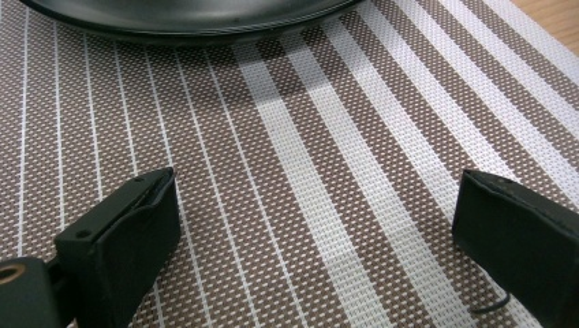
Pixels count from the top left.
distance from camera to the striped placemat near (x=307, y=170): 109 mm
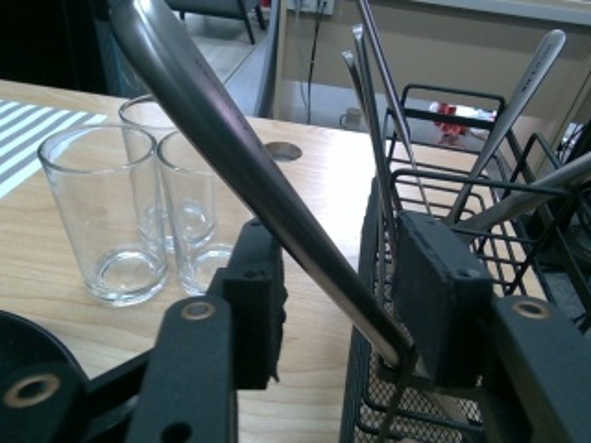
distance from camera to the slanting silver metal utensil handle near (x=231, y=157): 61 mm
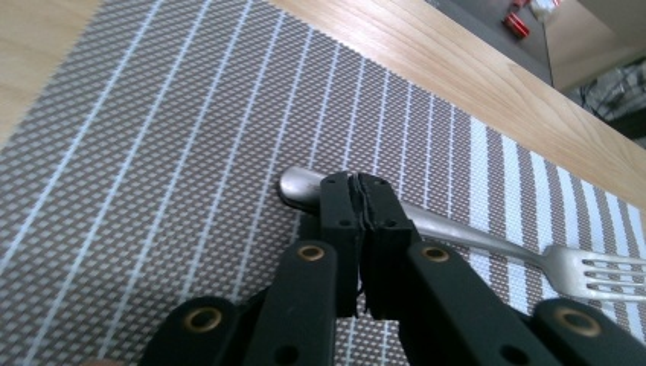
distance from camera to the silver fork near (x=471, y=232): 133 mm
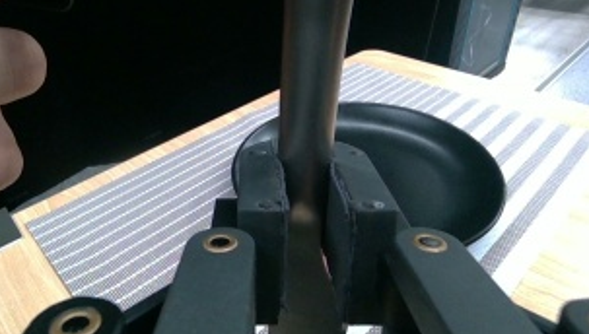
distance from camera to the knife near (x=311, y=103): 81 mm
